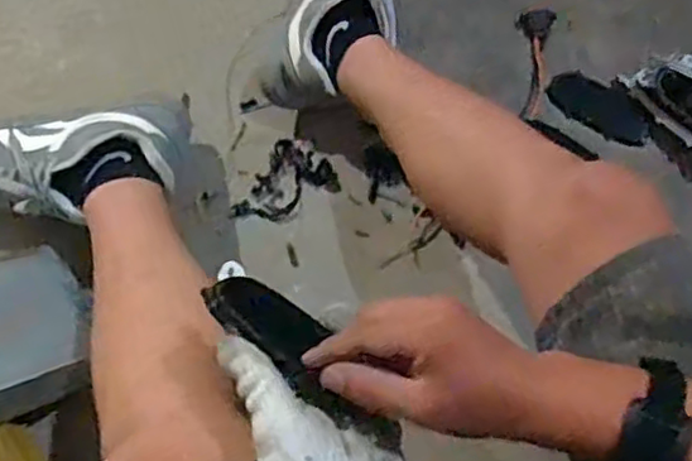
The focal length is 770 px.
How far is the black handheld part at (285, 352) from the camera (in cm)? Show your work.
Opposite edges: (216, 281), (402, 453)
True size ≈ 16.6 cm
Apparent size = sqrt((402 - 216)^2 + (453 - 281)^2) = 253 px
Depth = focal length * true size / apparent size = 770 * 16.6 / 253 = 50.5 cm
